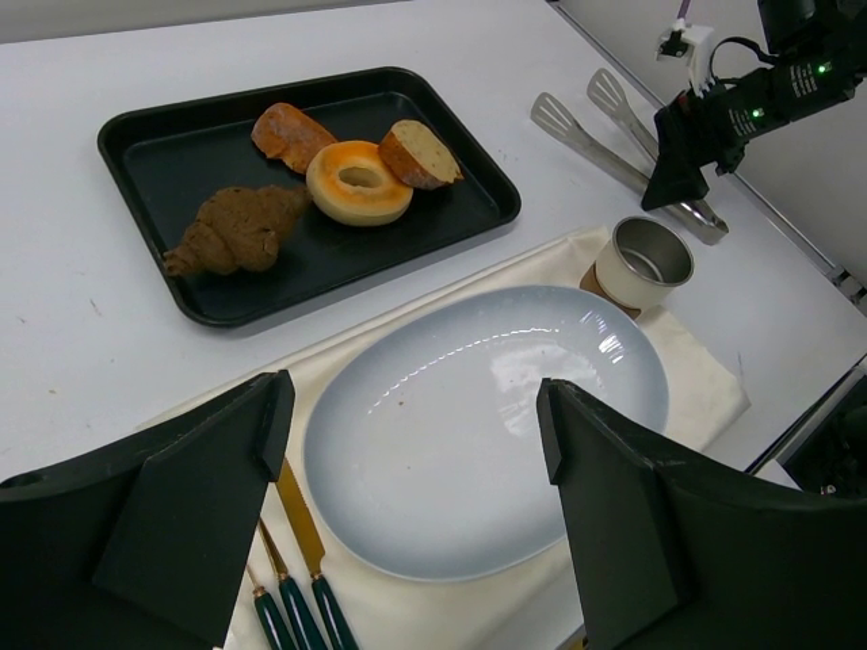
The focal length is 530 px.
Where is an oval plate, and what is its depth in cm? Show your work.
Location: (426, 461)
Endpoints: (424, 316), (549, 546)
Size in pixels = sqrt((549 - 424)**2 + (546 - 316)**2) = 262 px
Physical size ~ 19.4 cm
Depth = focal length * physical size / size in pixels = 530 * 19.4 / 262 = 39.2 cm
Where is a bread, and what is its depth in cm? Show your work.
Location: (413, 152)
Endpoints: (391, 128), (442, 185)
Size in pixels = sqrt((442 - 391)**2 + (185 - 128)**2) = 76 px
Physical size ~ 6.6 cm
Depth = focal length * physical size / size in pixels = 530 * 6.6 / 76 = 46.0 cm
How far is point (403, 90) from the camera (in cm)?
60.2
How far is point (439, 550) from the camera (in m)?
0.360
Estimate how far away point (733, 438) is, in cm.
48.9
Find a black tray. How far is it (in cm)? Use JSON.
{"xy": [172, 155], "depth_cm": 47.9}
